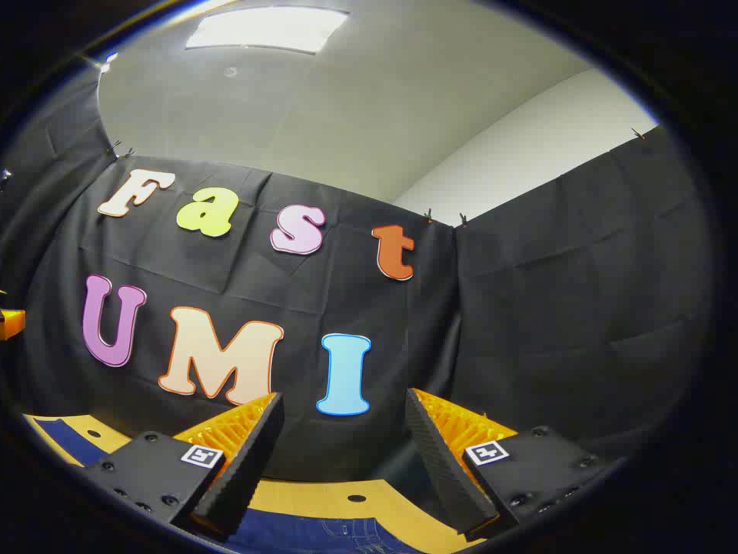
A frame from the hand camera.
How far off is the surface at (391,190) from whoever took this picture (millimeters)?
2647 millimeters
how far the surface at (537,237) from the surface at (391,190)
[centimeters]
208.9 centimeters
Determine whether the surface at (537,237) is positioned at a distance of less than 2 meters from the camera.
yes
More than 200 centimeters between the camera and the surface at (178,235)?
no
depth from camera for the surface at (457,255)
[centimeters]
122.3 centimeters
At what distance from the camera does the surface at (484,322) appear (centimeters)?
95.3 centimeters
